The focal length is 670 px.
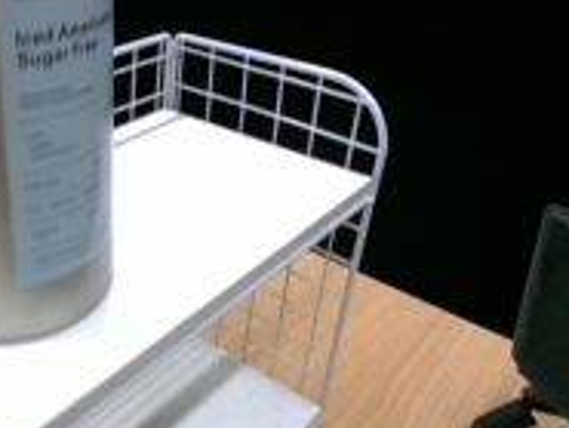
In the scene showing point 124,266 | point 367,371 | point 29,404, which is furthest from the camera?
point 367,371

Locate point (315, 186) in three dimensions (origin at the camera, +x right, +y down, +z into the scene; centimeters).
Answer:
(1.5, -1.5, 37.8)

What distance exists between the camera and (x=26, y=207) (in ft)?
0.698

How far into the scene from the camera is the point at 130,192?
344 millimetres

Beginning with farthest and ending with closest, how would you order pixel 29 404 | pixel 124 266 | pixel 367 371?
pixel 367 371
pixel 124 266
pixel 29 404

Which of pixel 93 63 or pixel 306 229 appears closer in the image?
pixel 93 63

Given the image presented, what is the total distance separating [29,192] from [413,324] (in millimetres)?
463

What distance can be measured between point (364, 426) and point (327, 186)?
21.4 cm

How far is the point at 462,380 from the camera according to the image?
566 millimetres

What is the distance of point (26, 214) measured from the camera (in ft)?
0.702

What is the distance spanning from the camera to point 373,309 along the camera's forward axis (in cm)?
62.7

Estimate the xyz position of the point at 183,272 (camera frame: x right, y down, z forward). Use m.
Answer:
(-0.045, 0.026, 0.290)

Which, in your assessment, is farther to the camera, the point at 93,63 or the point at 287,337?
the point at 287,337

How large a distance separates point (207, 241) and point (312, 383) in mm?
254

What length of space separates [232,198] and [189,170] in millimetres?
38

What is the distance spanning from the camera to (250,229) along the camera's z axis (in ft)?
1.083

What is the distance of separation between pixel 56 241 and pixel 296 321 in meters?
0.389

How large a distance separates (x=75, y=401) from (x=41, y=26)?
4.82 inches

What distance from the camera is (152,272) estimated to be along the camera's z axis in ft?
0.939

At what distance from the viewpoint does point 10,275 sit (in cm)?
22.2

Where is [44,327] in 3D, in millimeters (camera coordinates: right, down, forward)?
(-90, 43, 238)

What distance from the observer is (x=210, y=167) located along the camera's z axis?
38.2 centimetres

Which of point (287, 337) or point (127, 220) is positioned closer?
point (127, 220)
